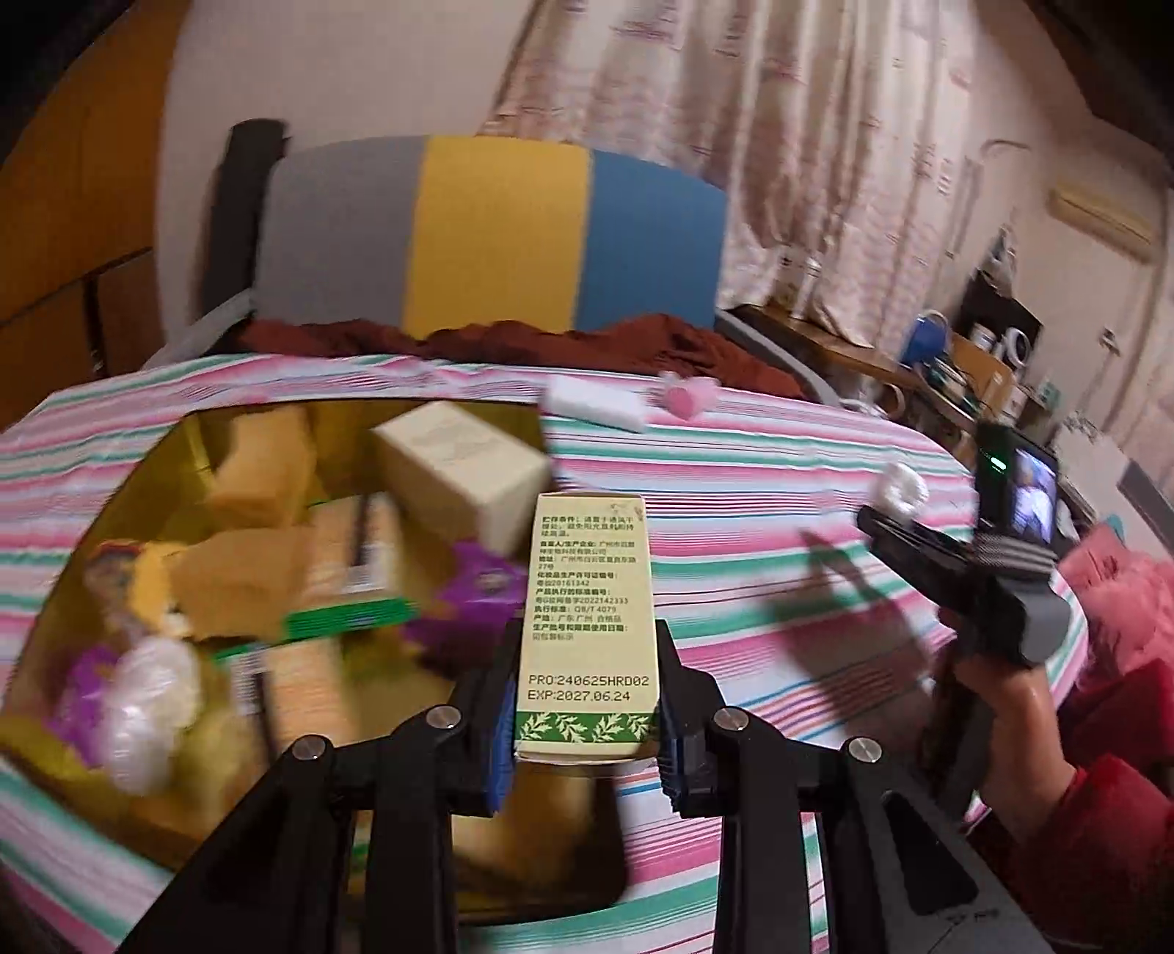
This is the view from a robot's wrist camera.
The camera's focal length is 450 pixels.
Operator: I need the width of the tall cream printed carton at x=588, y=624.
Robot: ~3.0 cm
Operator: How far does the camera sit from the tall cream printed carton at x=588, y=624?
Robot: ~9.8 cm
